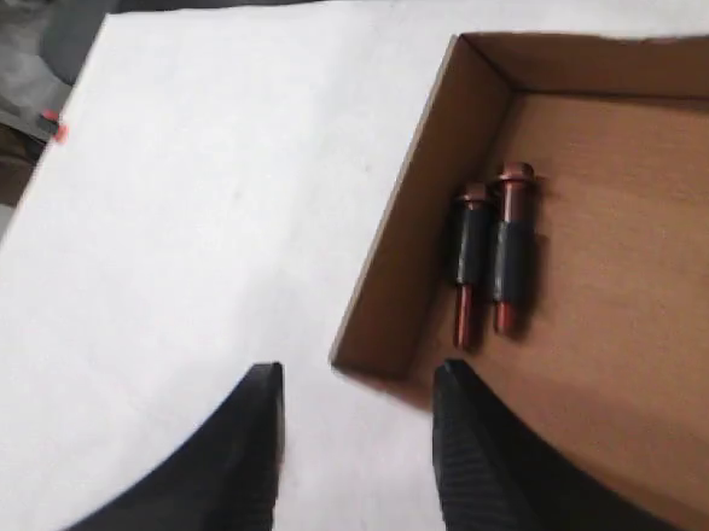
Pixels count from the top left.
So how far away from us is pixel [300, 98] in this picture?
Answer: As far as I can tell, pixel [300, 98] is 16.6 in from the camera.
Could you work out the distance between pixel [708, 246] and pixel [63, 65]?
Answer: Between pixel [708, 246] and pixel [63, 65], the distance is 49.9 in.
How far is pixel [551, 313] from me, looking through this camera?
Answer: The range from the camera to pixel [551, 313] is 10.7 in.
